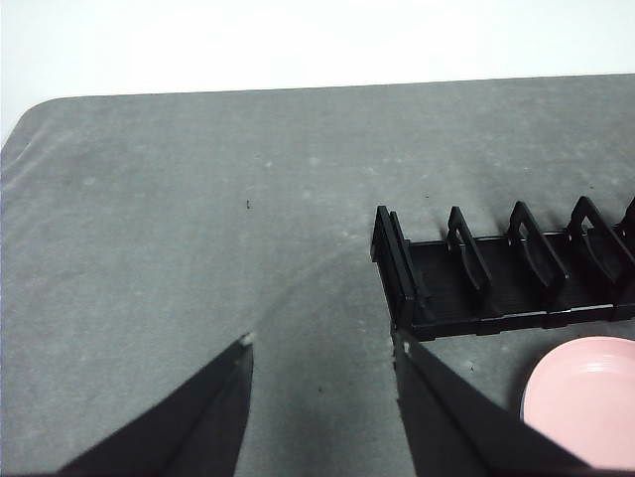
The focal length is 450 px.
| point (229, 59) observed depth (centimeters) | 72.8 |
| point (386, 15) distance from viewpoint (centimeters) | 70.2 |
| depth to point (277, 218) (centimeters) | 56.0 |
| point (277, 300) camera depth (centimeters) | 47.7 |
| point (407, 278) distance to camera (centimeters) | 40.1 |
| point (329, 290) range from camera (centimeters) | 48.7 |
